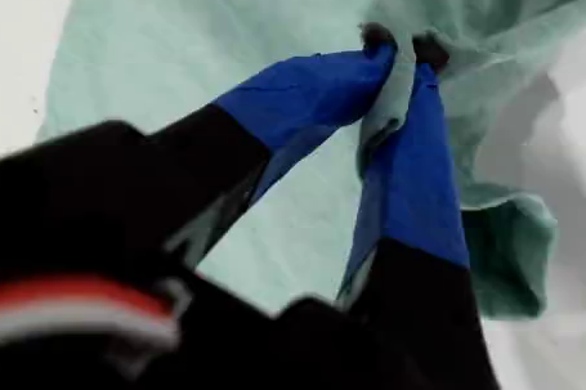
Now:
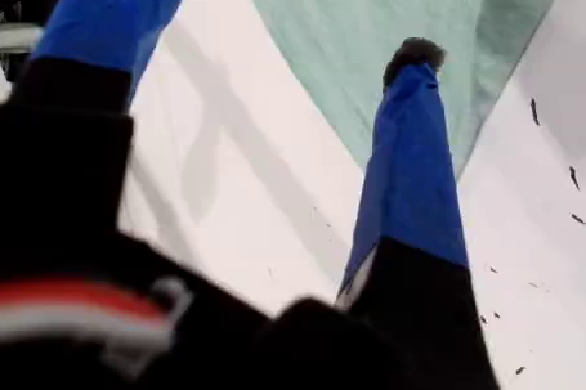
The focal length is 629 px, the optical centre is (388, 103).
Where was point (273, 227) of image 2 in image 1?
out of view
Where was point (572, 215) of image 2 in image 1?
out of view
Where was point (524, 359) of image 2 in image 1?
out of view
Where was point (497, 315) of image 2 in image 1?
out of view
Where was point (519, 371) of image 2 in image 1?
out of view
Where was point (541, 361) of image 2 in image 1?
out of view
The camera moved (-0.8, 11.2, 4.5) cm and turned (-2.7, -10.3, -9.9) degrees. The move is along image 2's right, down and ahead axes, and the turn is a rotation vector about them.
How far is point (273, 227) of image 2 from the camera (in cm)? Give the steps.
Match in image 1: out of view, so can't triangulate
Depth by eye ≈ 42.5 cm
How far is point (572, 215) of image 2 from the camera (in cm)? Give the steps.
Match in image 1: out of view, so can't triangulate
Depth by eye ≈ 24.6 cm
